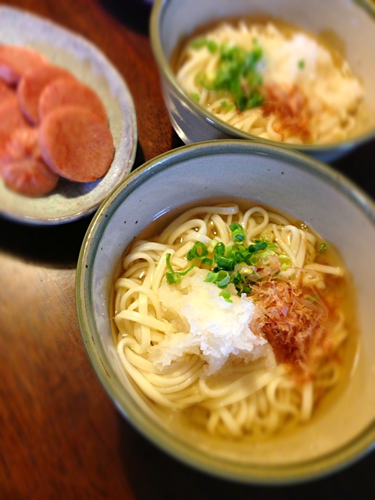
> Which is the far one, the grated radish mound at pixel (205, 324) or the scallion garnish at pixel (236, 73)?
the scallion garnish
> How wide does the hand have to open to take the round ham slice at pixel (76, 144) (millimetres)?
50 millimetres
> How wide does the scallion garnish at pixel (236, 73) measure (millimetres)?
43 millimetres
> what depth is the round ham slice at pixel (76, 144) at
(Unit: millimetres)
333 millimetres
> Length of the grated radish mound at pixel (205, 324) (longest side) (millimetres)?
55 millimetres
